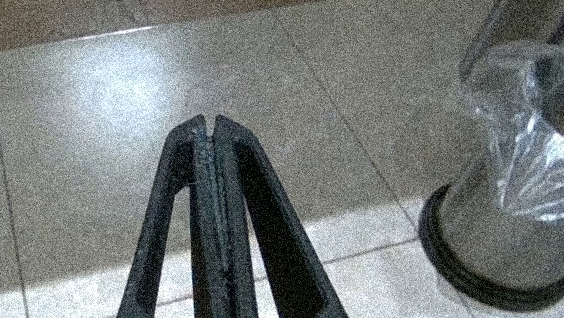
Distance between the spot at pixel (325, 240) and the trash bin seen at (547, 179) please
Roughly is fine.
34 centimeters
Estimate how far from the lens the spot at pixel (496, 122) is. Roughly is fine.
79 centimeters
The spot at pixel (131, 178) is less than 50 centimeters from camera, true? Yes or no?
No
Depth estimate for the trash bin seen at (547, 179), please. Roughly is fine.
74 centimeters
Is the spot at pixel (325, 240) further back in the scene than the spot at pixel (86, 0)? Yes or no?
No
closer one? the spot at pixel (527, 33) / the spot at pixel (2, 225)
The spot at pixel (2, 225)
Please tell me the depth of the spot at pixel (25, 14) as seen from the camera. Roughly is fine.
125 centimeters
